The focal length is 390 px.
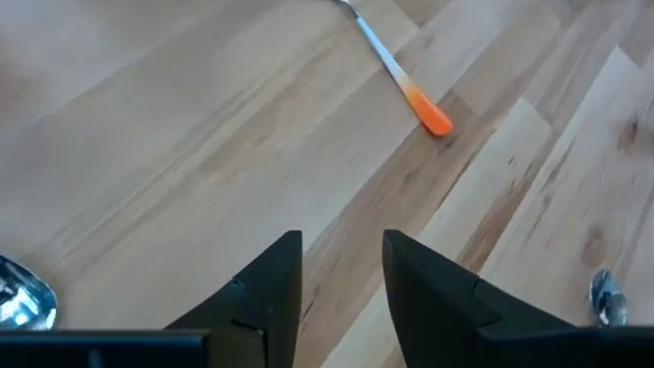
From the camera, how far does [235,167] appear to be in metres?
0.20

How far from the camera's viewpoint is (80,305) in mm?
161

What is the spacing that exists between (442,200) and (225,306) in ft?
0.67

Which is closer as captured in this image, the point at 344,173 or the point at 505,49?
the point at 344,173

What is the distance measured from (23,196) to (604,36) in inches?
18.10

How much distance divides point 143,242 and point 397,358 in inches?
5.53

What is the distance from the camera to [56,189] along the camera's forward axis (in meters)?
0.17

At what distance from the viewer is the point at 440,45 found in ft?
0.94

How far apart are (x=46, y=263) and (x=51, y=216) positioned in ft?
0.07

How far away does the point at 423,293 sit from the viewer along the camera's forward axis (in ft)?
0.26

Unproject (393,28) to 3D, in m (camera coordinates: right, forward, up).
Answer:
(0.046, 0.274, 0.108)

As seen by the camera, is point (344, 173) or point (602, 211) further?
point (602, 211)

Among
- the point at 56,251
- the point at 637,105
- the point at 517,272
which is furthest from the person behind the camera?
the point at 637,105

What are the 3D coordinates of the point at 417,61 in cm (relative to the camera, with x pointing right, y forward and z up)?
(6.2, 27.3, 8.5)

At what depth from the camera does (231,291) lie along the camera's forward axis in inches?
2.72

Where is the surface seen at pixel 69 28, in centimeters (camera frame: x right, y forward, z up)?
(-13.0, 19.1, 7.9)

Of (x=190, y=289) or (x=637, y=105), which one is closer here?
(x=190, y=289)

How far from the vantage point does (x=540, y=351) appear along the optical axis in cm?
4.7

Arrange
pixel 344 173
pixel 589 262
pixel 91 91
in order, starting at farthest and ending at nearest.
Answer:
pixel 589 262 → pixel 344 173 → pixel 91 91

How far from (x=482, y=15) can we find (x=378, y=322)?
0.825ft

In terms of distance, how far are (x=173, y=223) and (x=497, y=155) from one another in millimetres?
214

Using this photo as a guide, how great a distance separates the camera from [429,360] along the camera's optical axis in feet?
0.25

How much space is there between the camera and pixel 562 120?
0.31 meters
